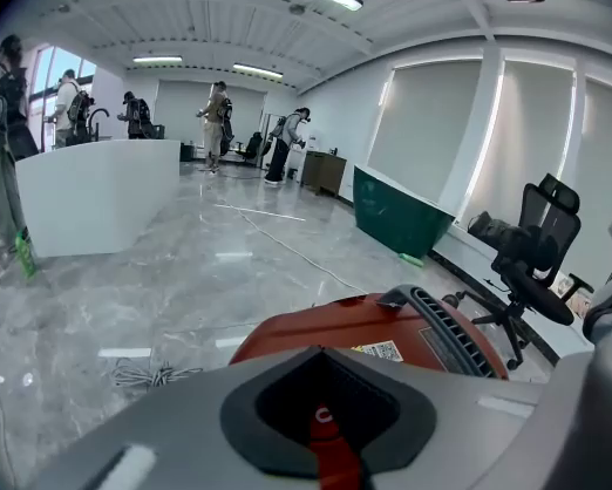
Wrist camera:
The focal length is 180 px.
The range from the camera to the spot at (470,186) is 1.4m.
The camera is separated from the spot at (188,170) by 3.2m.
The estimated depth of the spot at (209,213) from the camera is 1.4m.
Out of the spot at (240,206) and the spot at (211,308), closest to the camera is the spot at (211,308).
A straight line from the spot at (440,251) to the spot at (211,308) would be 2.0m long.
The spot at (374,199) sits 1.6m from the camera.
